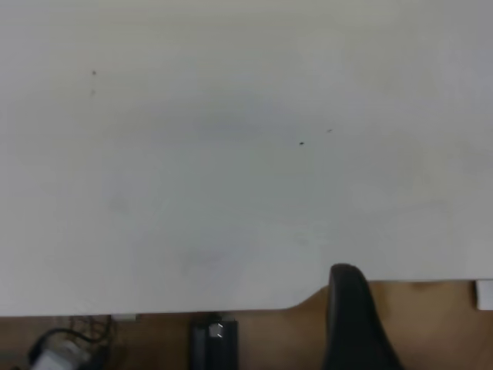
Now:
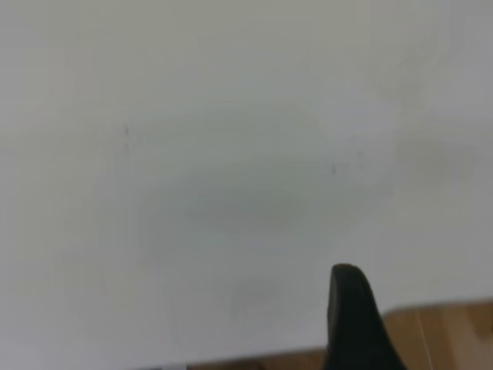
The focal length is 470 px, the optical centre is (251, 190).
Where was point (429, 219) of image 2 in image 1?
[381, 201]
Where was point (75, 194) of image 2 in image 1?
[29, 130]
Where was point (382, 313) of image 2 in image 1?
[322, 285]
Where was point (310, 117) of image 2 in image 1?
[283, 81]
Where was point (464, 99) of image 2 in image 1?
[437, 85]
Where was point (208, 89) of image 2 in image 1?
[182, 33]
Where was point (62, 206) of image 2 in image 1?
[15, 142]
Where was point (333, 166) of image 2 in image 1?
[300, 136]
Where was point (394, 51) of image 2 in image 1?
[378, 21]
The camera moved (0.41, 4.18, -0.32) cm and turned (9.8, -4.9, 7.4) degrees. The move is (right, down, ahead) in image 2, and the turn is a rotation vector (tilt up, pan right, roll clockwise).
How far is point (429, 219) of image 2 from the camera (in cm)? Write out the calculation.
Same point in image 1: (381, 201)
Lens distortion: small
Corrected for the turn = (381, 201) rotated by (-9.8, 4.9, -7.4) degrees = (434, 263)
Parallax in y = 263 - 219 = 44 px
Pixels from centre = 263 - 190 = 73 px
Depth = (focal length · move down - pixels from centre · move ahead) / parallax = (470 · 4.18 - 73 · (-0.32)) / 44 = (1964.6 - (-23.36)) / 44 = 1987.96 / 44 = 45.2 cm
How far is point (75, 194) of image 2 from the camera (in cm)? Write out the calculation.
Same point in image 1: (29, 130)
Lens distortion: small
Corrected for the turn = (29, 130) rotated by (-9.8, 4.9, -7.4) degrees = (76, 237)
Parallax in y = 237 - 194 = 43 px
Pixels from centre = 237 - 190 = 47 px
Depth = (focal length · move down - pixels from centre · move ahead) / parallax = (470 · 4.18 - 47 · (-0.32)) / 43 = (1964.6 - (-15.04)) / 43 = 1979.64 / 43 = 46.0 cm
